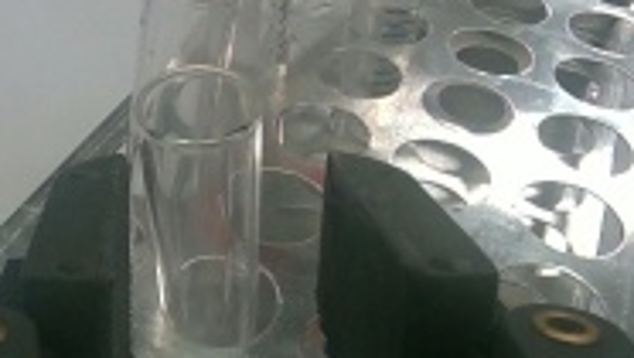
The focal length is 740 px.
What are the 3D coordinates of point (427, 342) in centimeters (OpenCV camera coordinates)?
(1.1, 1.7, 7.8)

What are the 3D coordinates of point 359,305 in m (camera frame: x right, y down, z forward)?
(0.005, 0.015, 0.088)

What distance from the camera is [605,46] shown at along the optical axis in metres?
0.191

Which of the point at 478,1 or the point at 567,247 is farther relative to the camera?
the point at 478,1

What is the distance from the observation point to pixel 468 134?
0.157 metres

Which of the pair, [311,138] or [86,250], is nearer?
[86,250]

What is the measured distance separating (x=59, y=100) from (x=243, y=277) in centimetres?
18.7

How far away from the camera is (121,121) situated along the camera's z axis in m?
0.142

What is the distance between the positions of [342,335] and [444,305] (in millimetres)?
22

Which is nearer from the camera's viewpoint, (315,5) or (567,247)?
(567,247)

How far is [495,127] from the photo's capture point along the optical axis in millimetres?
160

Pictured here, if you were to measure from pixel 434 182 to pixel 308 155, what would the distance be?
0.078 ft

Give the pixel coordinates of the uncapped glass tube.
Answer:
(195, 182)

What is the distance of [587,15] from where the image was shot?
0.200 m

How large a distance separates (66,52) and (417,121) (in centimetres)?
17.5

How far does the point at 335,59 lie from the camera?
6.66 inches

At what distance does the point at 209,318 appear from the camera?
0.345 ft

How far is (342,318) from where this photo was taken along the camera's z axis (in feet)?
0.306
